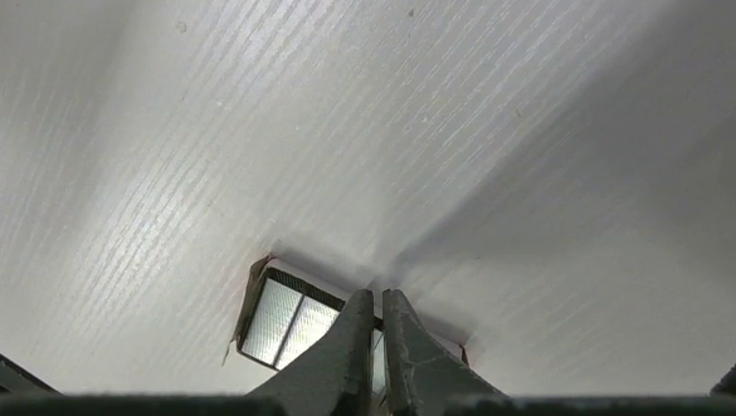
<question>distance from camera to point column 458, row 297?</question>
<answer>0.160 m.</answer>
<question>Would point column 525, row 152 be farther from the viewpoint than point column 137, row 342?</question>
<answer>no</answer>
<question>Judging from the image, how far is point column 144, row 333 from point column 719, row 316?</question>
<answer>Looks like 0.191 m.</answer>
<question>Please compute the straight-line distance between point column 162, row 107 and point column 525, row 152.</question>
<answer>My estimate is 0.100 m.</answer>
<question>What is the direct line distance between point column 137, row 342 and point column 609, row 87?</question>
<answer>Best guess: 0.186 m.</answer>
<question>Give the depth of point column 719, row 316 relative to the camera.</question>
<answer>About 0.142 m from the camera.</answer>
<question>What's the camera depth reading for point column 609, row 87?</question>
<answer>Around 0.122 m.</answer>
